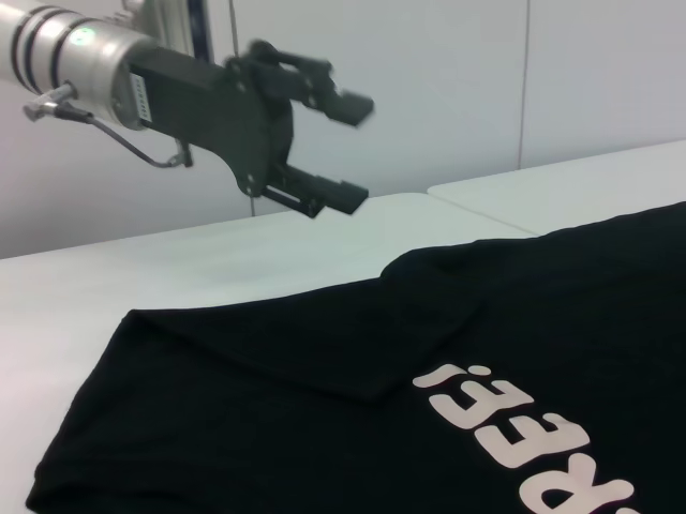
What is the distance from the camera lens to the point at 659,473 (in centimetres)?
30.4

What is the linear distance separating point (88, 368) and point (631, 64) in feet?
2.833

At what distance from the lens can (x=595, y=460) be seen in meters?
0.315

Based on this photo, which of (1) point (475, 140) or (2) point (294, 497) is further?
(1) point (475, 140)

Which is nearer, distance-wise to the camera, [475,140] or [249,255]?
[249,255]

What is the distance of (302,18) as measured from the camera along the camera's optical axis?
0.769 m

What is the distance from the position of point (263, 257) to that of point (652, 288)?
13.34 inches

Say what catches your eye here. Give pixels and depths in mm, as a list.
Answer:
- white wall (430, 75): 852 mm

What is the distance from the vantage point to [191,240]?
685mm

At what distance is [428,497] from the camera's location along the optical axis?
0.296 metres

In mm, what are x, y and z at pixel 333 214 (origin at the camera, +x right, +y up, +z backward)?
(-18, 52, -750)

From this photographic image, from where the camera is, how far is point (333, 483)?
1.010 feet

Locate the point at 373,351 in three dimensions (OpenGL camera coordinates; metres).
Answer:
(0.016, -0.061, -0.426)

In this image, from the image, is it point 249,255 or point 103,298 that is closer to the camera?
point 103,298

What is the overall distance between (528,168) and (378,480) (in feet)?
2.409

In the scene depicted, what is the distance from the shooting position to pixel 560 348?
423 mm

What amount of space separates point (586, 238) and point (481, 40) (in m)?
0.363

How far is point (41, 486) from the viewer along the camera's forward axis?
1.011 ft
